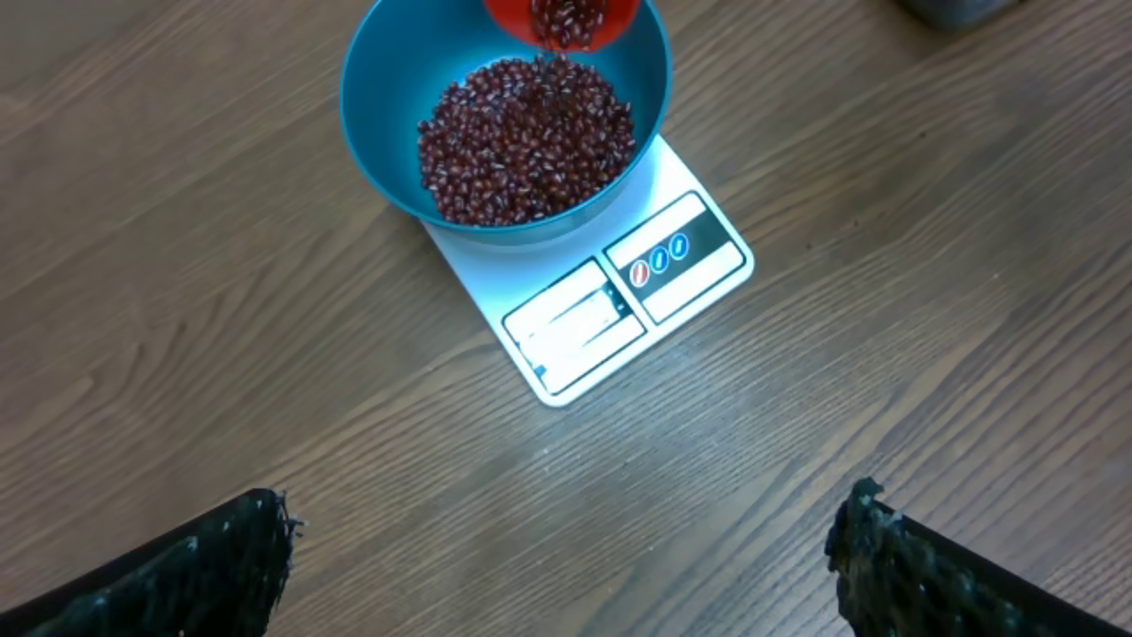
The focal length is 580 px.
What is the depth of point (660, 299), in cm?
34.0
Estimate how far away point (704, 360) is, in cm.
34.5
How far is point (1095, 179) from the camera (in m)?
0.349
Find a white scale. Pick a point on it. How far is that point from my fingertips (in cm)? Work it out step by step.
Where the fingertips would meet: at (562, 523), depth ≈ 9.5 cm
White scale: at (584, 294), depth ≈ 34.2 cm
Ahead = object depth - fingertip depth = 34.2 - 9.5 = 24.7 cm
Right of the fingertips ≈ 1.1 cm
Down from the fingertips ≈ -4.9 cm
Total distance = √(ahead² + right² + down²) = √(24.7² + 1.1² + (-4.9)²) = 25.2 cm
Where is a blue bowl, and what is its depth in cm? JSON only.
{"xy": [427, 41], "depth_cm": 33.4}
